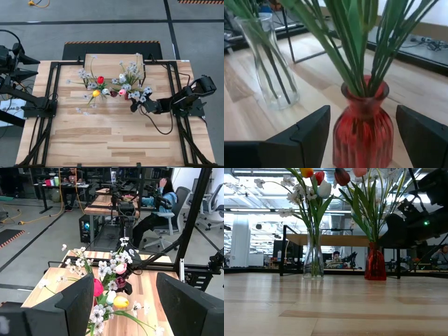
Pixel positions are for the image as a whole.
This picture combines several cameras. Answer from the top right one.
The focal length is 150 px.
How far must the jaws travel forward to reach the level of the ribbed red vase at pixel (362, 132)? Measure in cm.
0.9 cm
